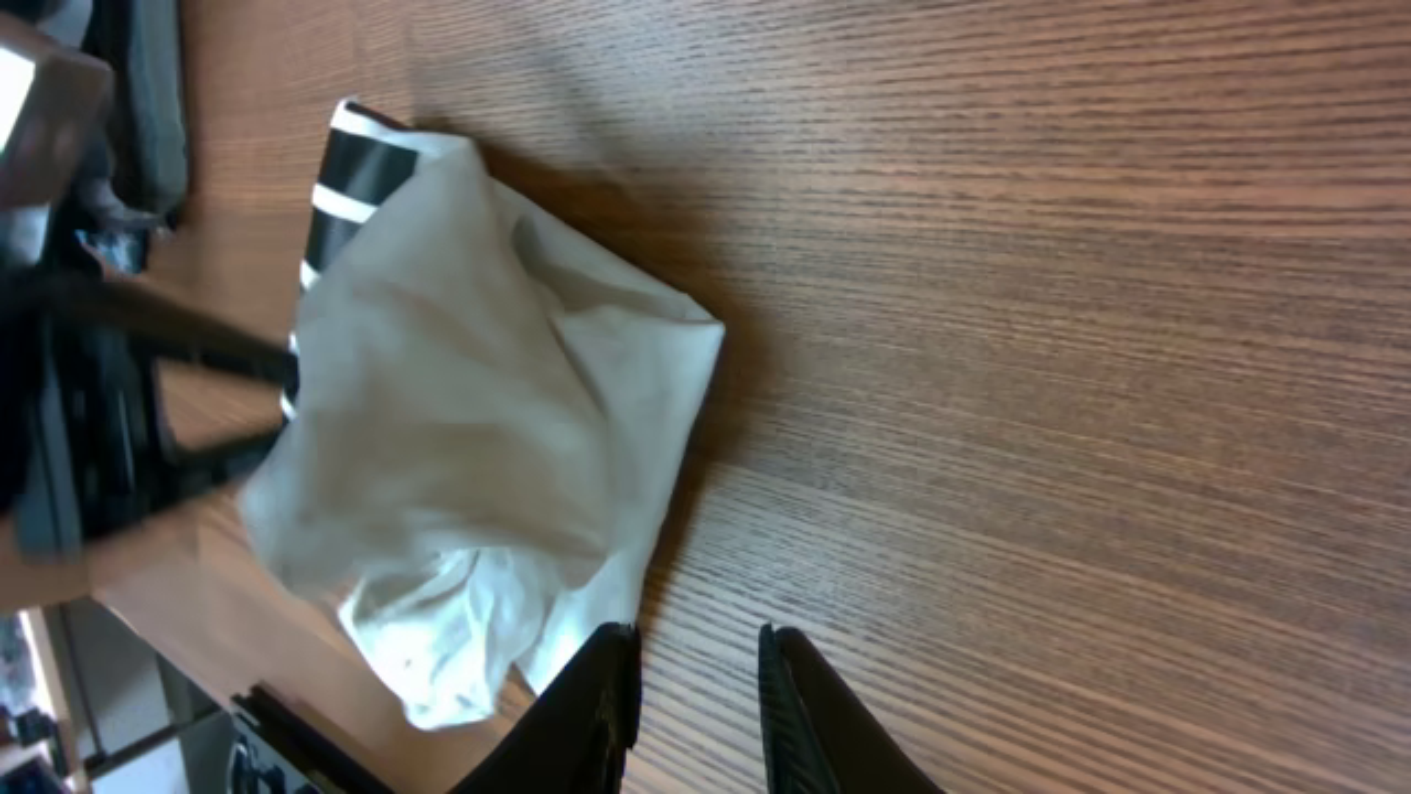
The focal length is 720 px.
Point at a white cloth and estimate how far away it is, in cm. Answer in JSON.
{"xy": [464, 481], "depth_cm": 21.6}
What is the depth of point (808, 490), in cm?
22.5
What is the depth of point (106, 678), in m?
1.829
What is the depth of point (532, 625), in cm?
25.4
